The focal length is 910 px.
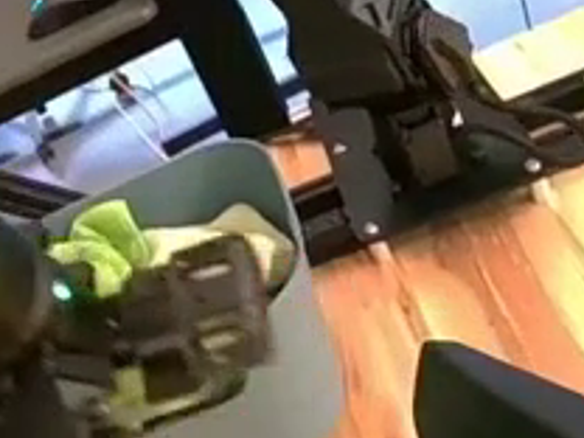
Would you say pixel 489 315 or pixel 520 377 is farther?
pixel 489 315

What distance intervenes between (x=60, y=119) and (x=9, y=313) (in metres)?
3.108

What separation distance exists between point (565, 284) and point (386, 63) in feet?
0.537

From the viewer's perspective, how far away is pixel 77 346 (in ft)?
1.126

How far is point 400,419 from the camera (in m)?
0.522

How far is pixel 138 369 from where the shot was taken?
1.207 feet

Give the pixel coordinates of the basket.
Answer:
[270, 352]

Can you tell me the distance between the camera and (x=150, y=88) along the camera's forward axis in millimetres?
3171

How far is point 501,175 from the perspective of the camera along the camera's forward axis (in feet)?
2.061

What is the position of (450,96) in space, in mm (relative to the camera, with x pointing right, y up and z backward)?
(97, 78, -614)

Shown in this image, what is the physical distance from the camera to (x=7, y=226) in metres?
0.311

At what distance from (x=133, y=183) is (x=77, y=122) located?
8.931 feet

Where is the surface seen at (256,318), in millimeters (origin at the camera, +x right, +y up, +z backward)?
(-15, -40, -367)

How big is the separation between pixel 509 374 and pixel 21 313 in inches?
9.47

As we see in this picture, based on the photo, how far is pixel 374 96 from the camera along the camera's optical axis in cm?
59.8

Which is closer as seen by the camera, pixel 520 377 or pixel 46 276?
pixel 520 377

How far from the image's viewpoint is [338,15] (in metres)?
0.539

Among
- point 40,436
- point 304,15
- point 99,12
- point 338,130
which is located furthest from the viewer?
point 99,12
